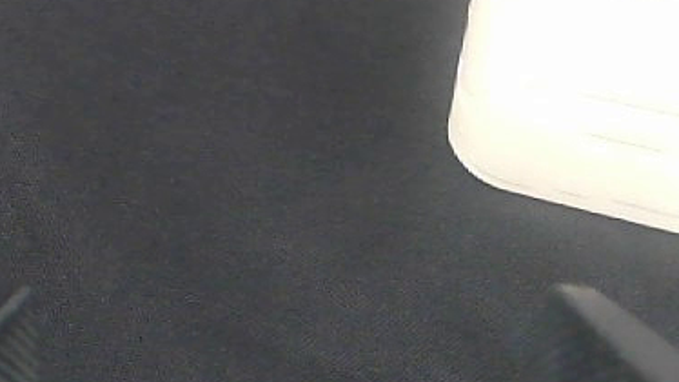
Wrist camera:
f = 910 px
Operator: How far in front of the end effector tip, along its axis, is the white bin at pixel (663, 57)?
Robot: 20.8 centimetres
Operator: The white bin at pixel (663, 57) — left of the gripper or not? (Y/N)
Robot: N
